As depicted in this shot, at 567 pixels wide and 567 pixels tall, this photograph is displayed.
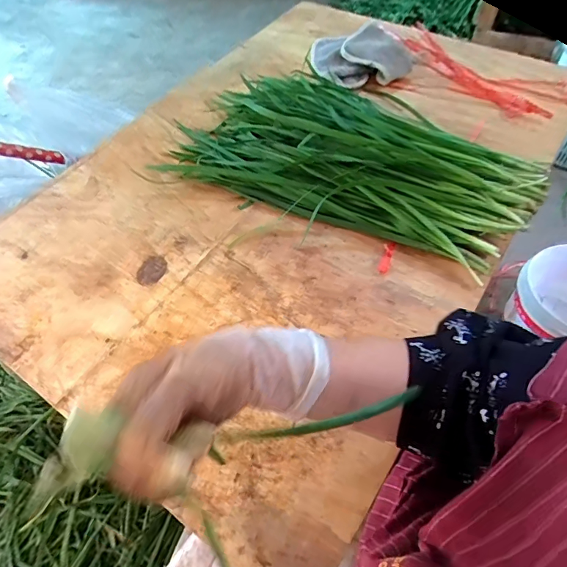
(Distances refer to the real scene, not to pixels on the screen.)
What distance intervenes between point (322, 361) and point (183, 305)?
0.26 m

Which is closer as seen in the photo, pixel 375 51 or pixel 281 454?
pixel 281 454

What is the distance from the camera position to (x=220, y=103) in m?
0.71

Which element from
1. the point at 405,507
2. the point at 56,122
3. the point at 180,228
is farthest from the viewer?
the point at 56,122

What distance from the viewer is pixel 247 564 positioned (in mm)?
352

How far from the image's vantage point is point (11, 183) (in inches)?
27.63

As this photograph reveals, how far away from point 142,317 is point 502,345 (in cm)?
37.2

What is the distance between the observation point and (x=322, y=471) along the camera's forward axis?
392mm

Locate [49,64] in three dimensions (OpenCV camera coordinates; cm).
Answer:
(-99.0, -92.7, 177.8)

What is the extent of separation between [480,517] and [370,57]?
29.35 inches

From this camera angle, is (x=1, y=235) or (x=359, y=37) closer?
(x=1, y=235)

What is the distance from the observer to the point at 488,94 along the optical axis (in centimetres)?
73.9

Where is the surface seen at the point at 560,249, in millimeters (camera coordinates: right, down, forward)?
(679, -83, 1061)

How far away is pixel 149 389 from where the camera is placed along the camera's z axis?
0.697 feet

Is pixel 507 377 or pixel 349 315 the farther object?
pixel 349 315

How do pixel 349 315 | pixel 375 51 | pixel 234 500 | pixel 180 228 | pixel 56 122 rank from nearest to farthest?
pixel 234 500 → pixel 349 315 → pixel 180 228 → pixel 56 122 → pixel 375 51

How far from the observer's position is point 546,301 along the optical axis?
1.16m

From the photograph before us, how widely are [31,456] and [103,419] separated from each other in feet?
2.68

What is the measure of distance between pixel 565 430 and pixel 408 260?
0.33m

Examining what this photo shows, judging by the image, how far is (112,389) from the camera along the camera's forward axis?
1.462 ft

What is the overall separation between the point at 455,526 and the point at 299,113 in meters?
0.53

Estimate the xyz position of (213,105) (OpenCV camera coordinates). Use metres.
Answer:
(-0.121, -0.303, 0.725)

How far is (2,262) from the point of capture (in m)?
0.56
